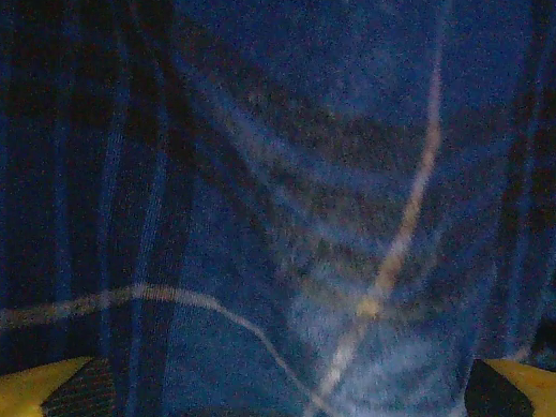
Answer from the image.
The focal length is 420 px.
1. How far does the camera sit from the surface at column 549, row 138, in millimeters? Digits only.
132
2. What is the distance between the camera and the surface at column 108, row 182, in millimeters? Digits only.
90
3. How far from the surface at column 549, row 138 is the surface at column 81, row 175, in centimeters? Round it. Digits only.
14
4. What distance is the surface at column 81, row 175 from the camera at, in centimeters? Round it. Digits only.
9
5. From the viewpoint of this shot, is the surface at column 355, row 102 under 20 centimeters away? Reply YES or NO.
YES
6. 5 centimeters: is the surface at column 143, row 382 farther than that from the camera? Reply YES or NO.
YES
